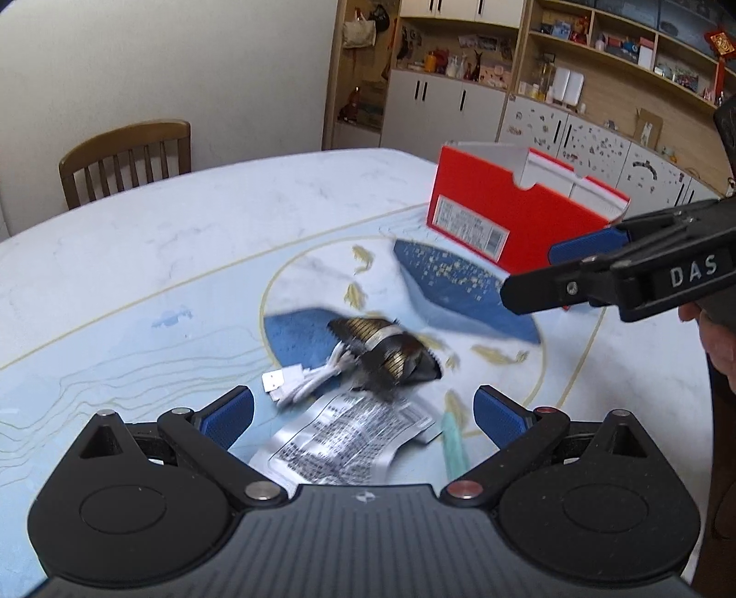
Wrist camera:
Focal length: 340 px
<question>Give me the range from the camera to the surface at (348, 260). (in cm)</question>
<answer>34.2 cm</answer>
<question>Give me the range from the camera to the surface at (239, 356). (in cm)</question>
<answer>22.9 cm</answer>
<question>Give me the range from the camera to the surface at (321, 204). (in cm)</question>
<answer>44.4 cm</answer>
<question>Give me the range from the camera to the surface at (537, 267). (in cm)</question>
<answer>33.8 cm</answer>
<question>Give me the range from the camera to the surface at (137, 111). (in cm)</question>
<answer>77.2 cm</answer>
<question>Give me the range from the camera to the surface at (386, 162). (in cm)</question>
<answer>64.7 cm</answer>
